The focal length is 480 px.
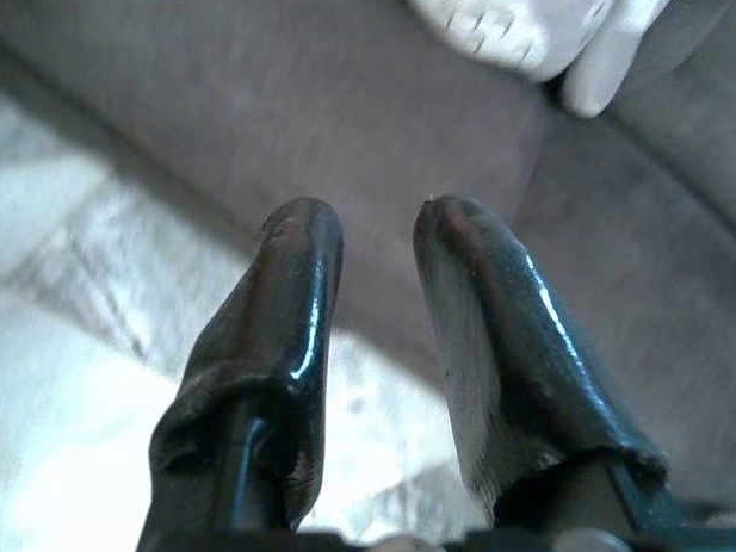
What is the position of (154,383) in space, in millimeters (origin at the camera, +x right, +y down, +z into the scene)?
(-354, 178, 790)

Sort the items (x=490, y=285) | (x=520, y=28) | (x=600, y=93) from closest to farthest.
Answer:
(x=490, y=285) < (x=520, y=28) < (x=600, y=93)

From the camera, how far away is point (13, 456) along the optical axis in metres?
0.661

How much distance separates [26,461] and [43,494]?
0.166 feet

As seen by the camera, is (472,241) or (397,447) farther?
(397,447)

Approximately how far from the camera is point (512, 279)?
6.6 centimetres

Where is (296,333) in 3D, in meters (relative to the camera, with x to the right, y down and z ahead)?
(-0.009, 0.007, 0.061)

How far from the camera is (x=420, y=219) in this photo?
3.85 inches

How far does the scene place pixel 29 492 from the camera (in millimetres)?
657

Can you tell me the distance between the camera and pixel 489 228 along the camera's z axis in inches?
3.10

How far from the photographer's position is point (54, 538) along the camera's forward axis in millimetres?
654

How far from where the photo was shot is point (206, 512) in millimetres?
68

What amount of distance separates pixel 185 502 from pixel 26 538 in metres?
0.782

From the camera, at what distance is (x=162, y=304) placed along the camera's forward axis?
0.813 meters

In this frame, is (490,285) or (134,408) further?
(134,408)

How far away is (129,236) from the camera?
757 mm

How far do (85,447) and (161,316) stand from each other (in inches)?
8.83

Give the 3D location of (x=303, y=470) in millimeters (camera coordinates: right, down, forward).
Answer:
(-9, 28, 68)

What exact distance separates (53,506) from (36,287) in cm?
32.1

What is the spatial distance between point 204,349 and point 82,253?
848mm

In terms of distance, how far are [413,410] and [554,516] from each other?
30.26 inches

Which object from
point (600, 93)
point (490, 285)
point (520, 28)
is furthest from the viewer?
point (600, 93)

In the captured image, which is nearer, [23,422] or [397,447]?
[23,422]
